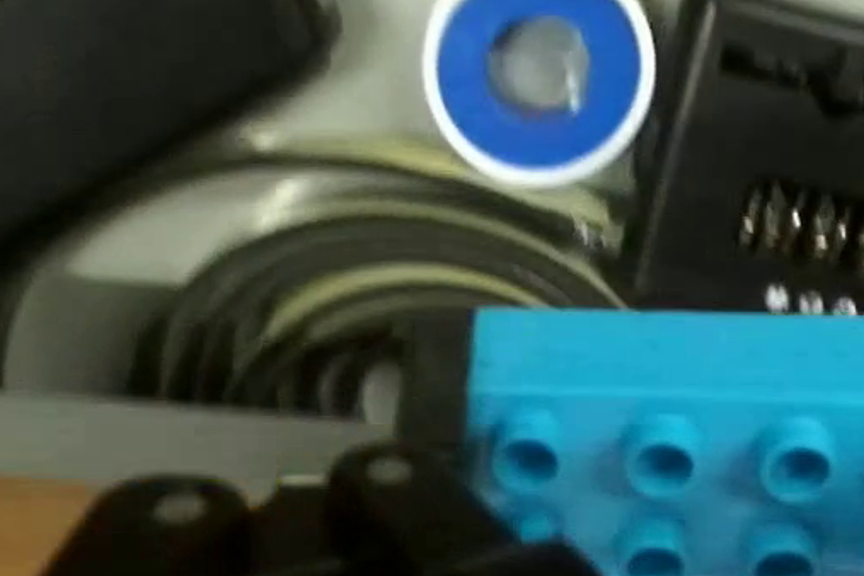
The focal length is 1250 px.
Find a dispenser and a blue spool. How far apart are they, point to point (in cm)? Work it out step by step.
Dispenser: pixel (53, 101), depth ≈ 33.4 cm
Blue spool: pixel (471, 63), depth ≈ 33.6 cm
Gap in the image plane ≈ 11.2 cm
Depth gap = 33.6 - 33.4 = 0.2 cm
Distance = √(gap in the image plane² + depth gap²) = √(11.2² + 0.2²) = 11.2 cm
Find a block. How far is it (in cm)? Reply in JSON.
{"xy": [733, 447], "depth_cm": 15.1}
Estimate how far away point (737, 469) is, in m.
0.152
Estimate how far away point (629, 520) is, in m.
0.154
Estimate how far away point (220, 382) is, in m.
0.370
